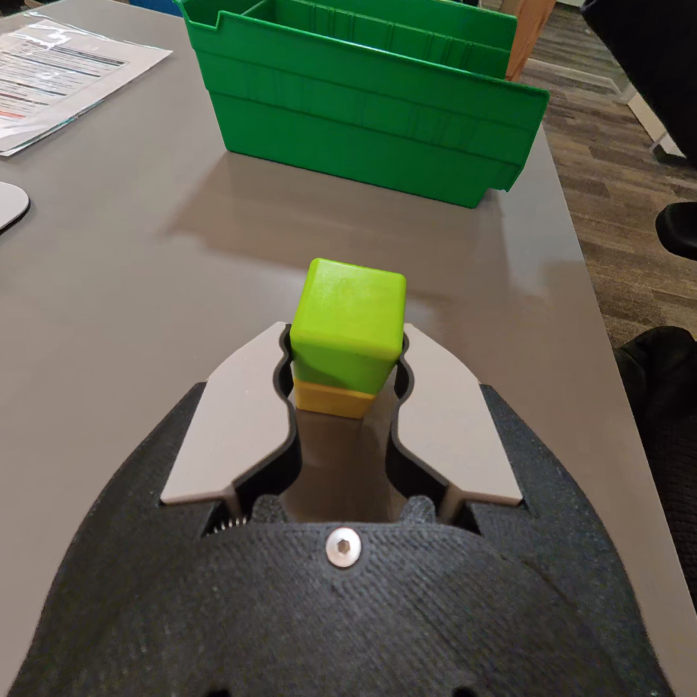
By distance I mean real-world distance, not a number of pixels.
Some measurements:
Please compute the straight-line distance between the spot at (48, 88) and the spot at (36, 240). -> 0.246 m
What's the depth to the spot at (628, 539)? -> 0.161 m
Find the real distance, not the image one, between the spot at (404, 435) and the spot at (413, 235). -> 0.238 m
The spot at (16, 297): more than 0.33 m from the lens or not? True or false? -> false
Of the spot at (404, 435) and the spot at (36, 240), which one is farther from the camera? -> the spot at (36, 240)
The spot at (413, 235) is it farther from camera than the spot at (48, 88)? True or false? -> false
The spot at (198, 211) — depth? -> 0.251 m
